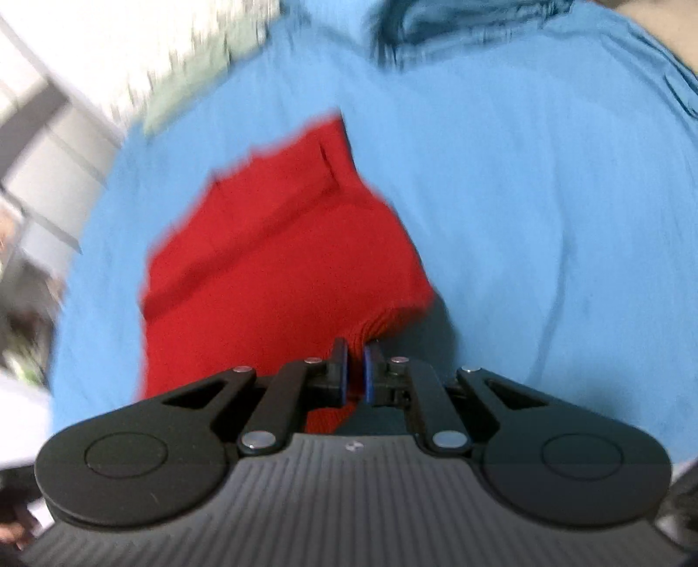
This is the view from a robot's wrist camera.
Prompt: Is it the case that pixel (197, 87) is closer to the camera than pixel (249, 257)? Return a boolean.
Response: false

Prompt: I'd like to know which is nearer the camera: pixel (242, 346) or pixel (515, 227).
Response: pixel (515, 227)

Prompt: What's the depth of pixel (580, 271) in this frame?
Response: roughly 24.1 cm

